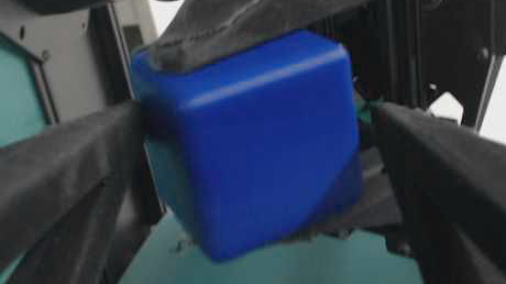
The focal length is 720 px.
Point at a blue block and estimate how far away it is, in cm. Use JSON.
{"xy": [255, 139], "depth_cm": 14.5}
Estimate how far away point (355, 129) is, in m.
0.159
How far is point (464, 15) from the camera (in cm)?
23.0
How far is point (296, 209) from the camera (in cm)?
15.4
